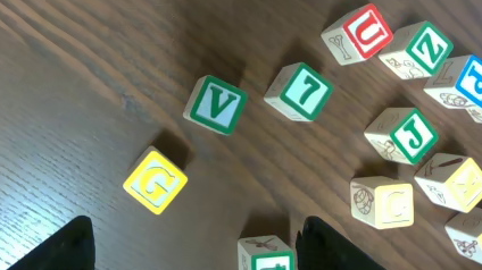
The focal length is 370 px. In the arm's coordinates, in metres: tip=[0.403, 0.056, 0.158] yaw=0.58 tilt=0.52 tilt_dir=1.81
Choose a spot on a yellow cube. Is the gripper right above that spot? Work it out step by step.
Yellow cube: pixel (157, 180)
Where the gripper would land: (149, 169)
Error right in the picture ≈ 0.005 m
Error up in the picture ≈ -0.007 m
Picture right, in the arm's axes = (cos(yaw), sin(yaw)) = (cos(0.58), sin(0.58)) = (0.836, 0.548)
Picture up, in the arm's axes = (-sin(yaw), cos(yaw)) = (-0.548, 0.836)
Move = error right × picture right + error up × picture up = 0.005 × (0.836, 0.548) + (-0.007) × (-0.548, 0.836) = (0.008, -0.003) m
New position = tip + move = (0.403, 0.056) + (0.008, -0.003) = (0.411, 0.053) m
Length of the move = √(0.008² + (-0.003)²) = 0.009 m
Lined up (within 0.02 m)? 0.009 < 0.02, so yes
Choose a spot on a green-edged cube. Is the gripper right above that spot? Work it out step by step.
Green-edged cube: pixel (300, 91)
Where the gripper would land: (149, 169)
Error right in the picture ≈ 0.099 m
Error up in the picture ≈ 0.051 m
Picture right, in the arm's axes = (cos(yaw), sin(yaw)) = (cos(0.58), sin(0.58)) = (0.836, 0.548)
Picture up, in the arm's axes = (-sin(yaw), cos(yaw)) = (-0.548, 0.836)
Move = error right × picture right + error up × picture up = 0.099 × (0.836, 0.548) + 0.051 × (-0.548, 0.836) = (0.055, 0.097) m
New position = tip + move = (0.403, 0.056) + (0.055, 0.097) = (0.458, 0.153) m
Length of the move = √(0.055² + 0.097²) = 0.112 m
Lined up (within 0.02 m)? 0.112 ≥ 0.02, so no
